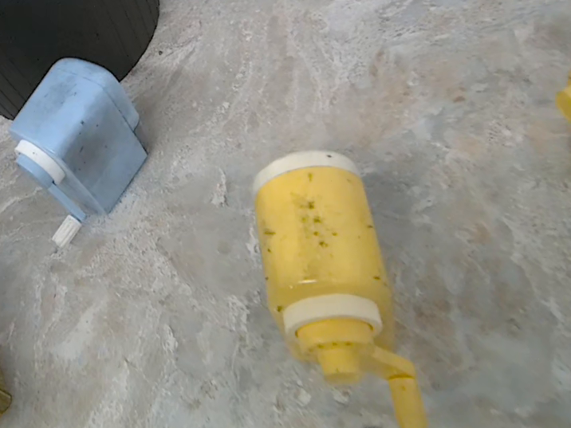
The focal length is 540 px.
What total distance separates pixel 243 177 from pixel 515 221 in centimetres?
13.8

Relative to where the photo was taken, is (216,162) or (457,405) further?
(216,162)

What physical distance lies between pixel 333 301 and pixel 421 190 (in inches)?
4.98

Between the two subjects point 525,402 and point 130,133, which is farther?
point 130,133

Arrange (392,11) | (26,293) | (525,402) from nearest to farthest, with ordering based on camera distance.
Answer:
(525,402) → (26,293) → (392,11)

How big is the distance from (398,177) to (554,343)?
9.7 centimetres

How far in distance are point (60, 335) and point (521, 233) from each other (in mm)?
251

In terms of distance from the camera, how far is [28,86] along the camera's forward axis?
0.363 m

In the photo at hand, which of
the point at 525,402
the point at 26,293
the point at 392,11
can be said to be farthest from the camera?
the point at 392,11

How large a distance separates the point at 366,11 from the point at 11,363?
1.061 ft

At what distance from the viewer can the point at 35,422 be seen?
29.5 centimetres

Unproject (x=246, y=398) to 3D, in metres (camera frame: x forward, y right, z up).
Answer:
(0.289, -0.023, -0.086)

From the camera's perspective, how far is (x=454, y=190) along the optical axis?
1.071ft

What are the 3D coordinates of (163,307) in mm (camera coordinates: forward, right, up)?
(317, -73, -51)

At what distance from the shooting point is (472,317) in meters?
0.295

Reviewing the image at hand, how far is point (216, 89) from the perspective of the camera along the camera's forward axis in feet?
1.276

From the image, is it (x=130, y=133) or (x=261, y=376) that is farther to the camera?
(x=130, y=133)

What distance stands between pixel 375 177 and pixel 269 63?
0.369ft

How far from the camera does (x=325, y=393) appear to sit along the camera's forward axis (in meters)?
0.287

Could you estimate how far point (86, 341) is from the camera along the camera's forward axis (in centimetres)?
31.3

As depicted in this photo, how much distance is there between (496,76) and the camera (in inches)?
13.96

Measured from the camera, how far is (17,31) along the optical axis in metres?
0.318

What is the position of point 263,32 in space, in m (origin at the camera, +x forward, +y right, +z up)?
(0.406, -0.018, 0.127)
